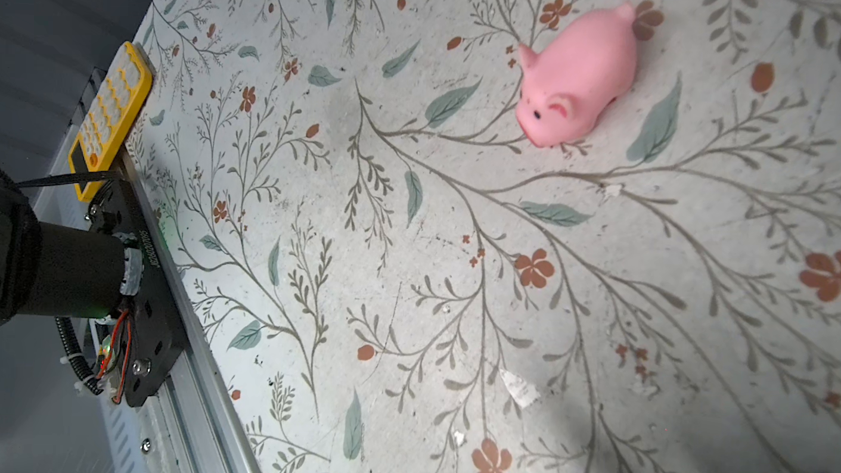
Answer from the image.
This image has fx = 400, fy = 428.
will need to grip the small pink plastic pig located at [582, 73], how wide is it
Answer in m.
Approx. 0.029 m
